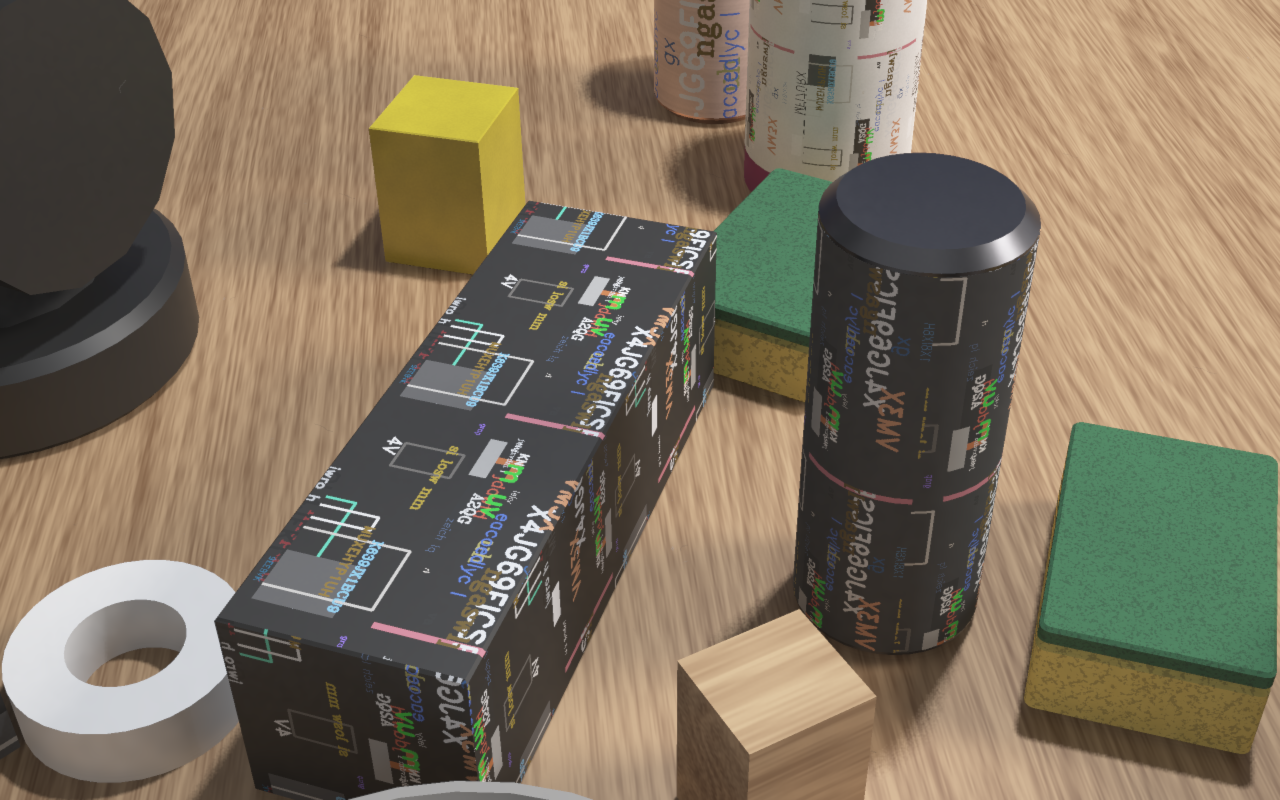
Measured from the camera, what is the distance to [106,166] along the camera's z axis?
0.503 m

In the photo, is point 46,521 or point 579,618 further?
point 46,521

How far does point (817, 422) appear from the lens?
0.410 m

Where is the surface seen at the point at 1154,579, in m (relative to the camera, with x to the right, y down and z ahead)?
(0.137, 0.048, 0.423)

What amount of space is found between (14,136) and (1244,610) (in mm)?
368

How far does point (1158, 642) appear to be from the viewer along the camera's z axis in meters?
0.405

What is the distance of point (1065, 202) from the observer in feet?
2.091

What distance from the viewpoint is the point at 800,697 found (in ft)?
1.207

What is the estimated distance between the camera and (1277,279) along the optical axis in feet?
1.943

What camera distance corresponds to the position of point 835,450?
0.407 m

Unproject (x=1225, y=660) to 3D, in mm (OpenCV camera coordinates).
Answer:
(147, 65, 400)

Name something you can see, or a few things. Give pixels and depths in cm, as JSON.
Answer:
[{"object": "can", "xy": [908, 395], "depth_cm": 38.5}, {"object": "block", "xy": [772, 718], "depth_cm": 36.3}]

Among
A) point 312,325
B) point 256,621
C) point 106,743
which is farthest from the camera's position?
point 312,325

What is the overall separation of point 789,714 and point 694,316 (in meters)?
0.167

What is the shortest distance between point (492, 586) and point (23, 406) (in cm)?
20.7

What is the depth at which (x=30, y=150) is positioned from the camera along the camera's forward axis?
1.549 ft

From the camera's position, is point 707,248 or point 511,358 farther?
point 707,248

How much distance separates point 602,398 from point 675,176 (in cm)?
24.0
